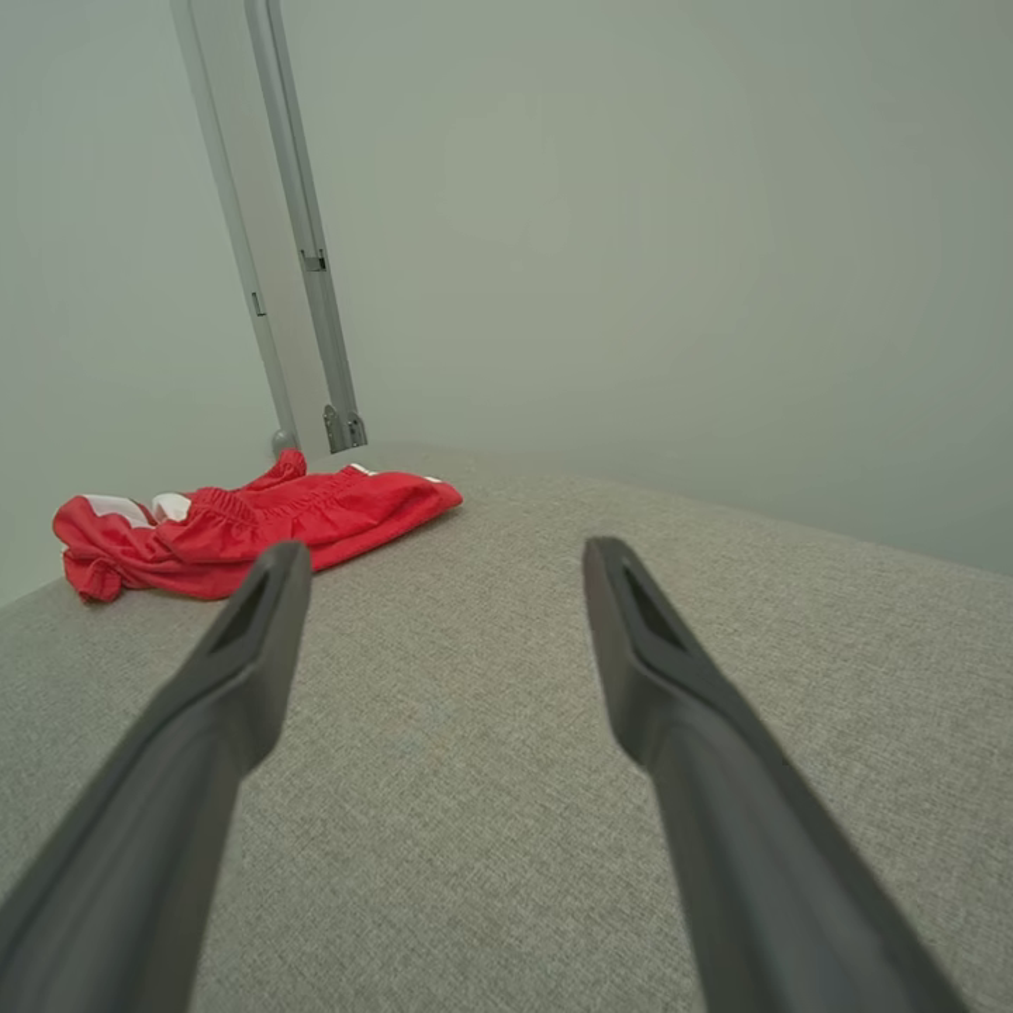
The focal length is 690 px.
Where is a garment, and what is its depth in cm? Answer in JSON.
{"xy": [239, 532], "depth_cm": 42.5}
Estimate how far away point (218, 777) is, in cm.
7.4
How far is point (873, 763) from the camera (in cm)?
24.7
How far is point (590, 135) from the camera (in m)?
0.664
